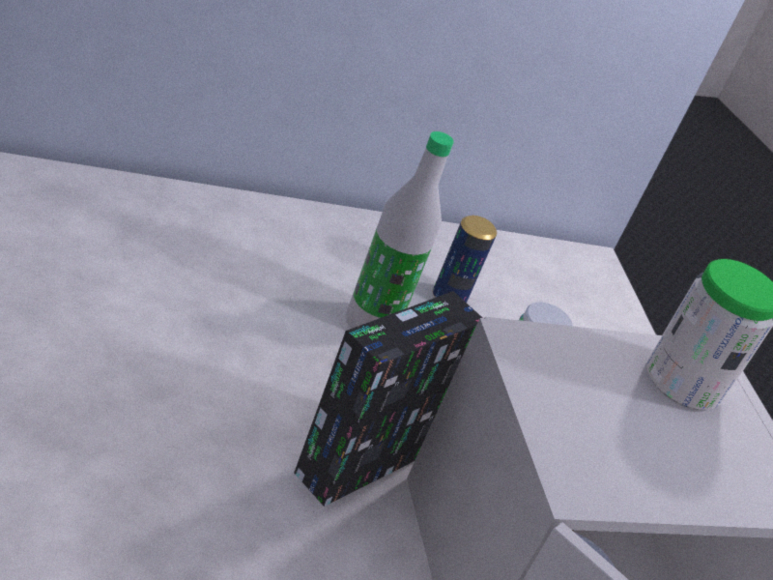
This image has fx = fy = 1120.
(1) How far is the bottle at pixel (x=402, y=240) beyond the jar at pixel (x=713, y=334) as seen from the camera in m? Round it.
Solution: Approximately 0.3 m
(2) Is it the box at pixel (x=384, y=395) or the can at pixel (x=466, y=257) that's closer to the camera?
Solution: The box
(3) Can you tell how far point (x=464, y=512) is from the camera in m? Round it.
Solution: Approximately 1.2 m
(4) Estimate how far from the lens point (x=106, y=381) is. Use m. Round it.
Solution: Approximately 1.3 m
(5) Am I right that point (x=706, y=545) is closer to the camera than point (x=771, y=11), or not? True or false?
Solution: True
